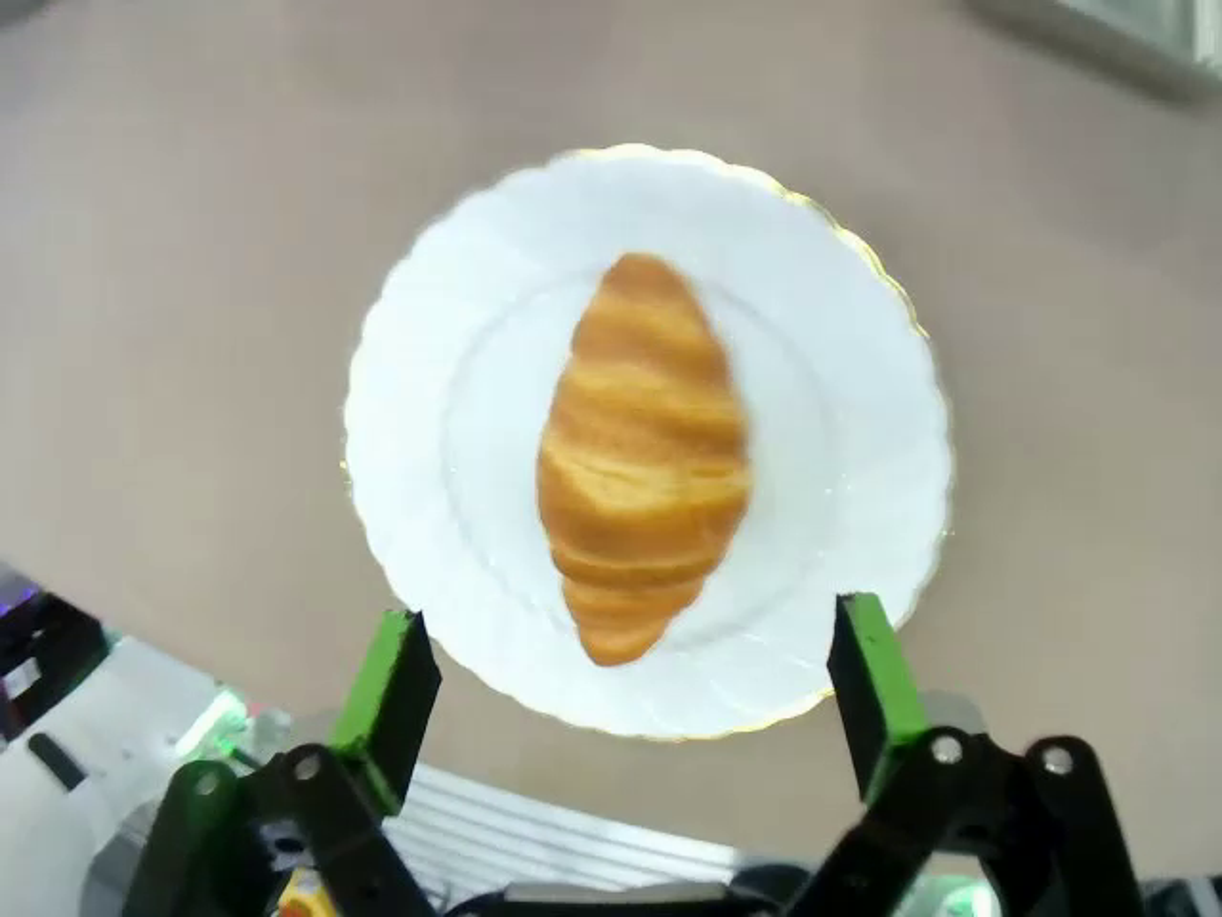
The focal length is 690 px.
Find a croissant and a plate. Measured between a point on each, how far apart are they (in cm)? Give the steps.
Croissant: pixel (642, 478), depth: about 20.3 cm
Plate: pixel (461, 358), depth: about 23.8 cm
Gap across the image: about 7.5 cm
Depth gap = 23.8 - 20.3 = 3.5 cm
Total distance = sqrt(gap across the image^2 + depth gap^2) = sqrt(7.5^2 + 3.5^2) = 8.3 cm
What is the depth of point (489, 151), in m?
0.22
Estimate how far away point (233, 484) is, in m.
0.30
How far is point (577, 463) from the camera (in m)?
0.21
